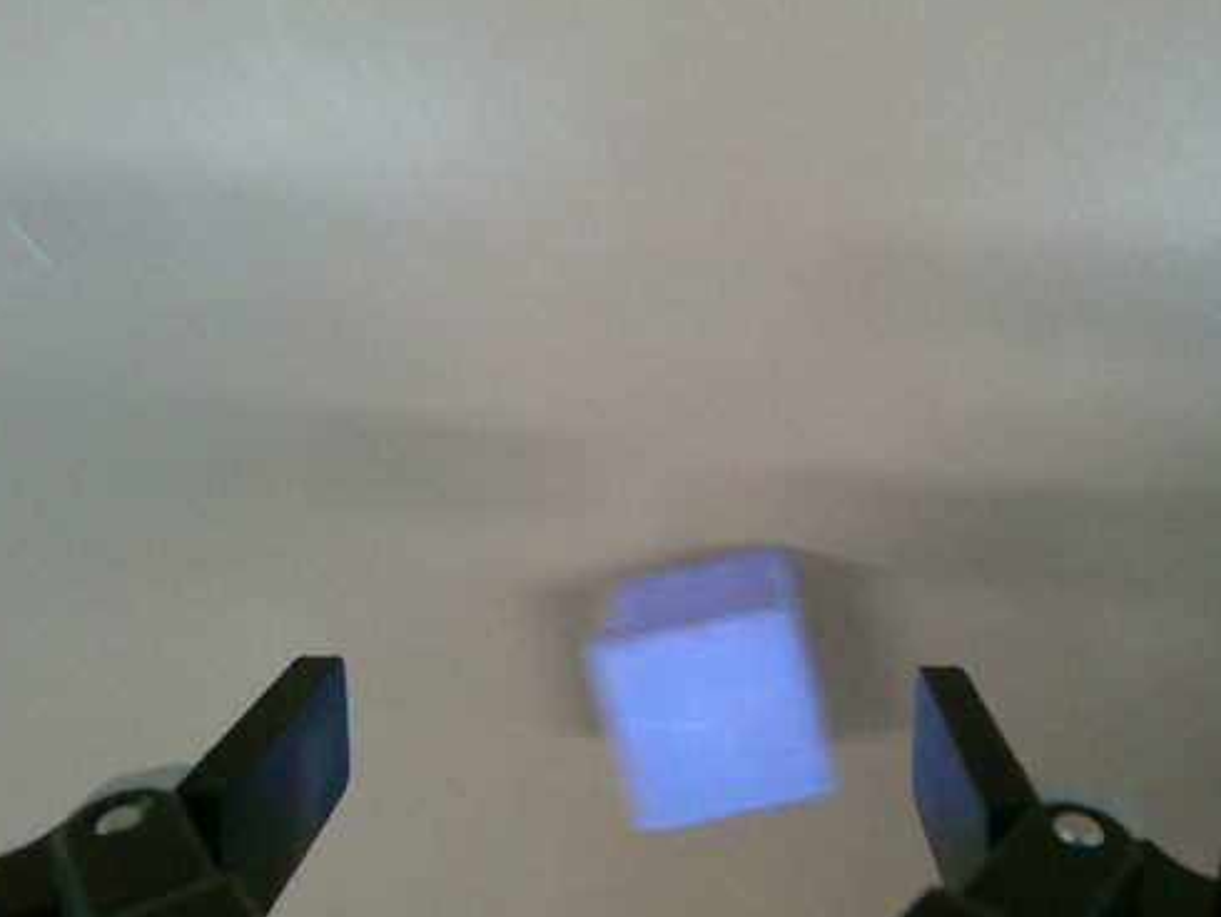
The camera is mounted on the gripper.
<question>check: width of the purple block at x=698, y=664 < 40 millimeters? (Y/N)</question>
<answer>N.</answer>
